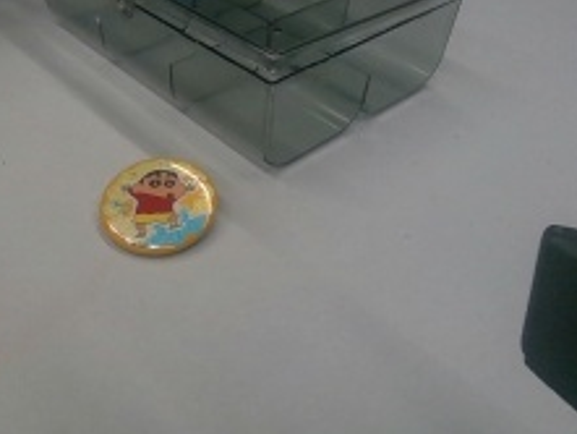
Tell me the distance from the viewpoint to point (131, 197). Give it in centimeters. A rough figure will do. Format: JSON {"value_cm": 20}
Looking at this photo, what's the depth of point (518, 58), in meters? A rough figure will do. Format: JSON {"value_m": 0.33}
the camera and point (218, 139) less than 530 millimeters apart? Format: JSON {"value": true}
